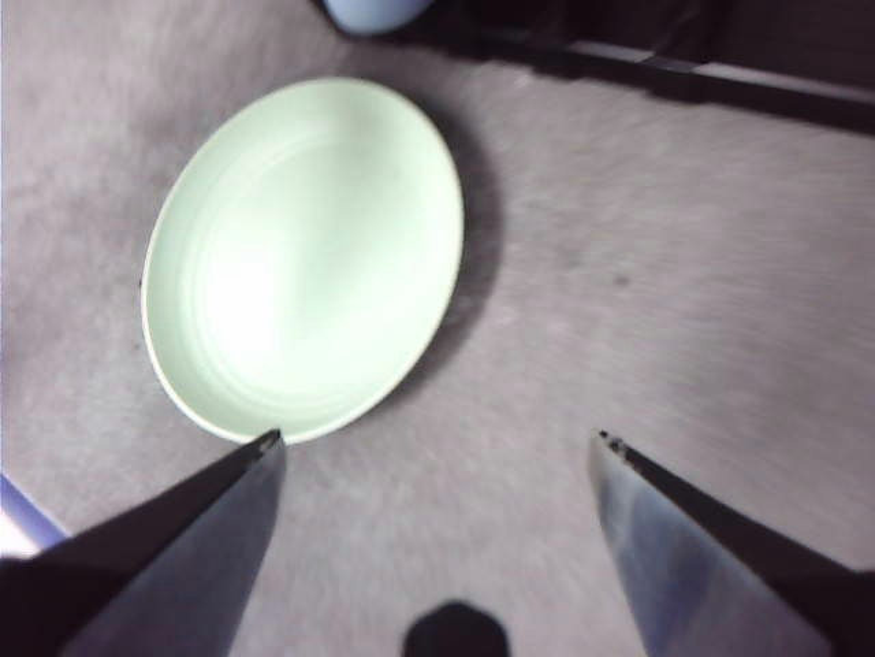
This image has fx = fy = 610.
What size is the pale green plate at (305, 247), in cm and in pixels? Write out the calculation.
True size: about 19.5 cm
Edges: (217, 432), (388, 91)
Size in pixels = sqrt((388 - 217)^2 + (432 - 91)^2) = 381 px
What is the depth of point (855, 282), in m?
0.240
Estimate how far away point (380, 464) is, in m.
0.302
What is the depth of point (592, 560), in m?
0.254
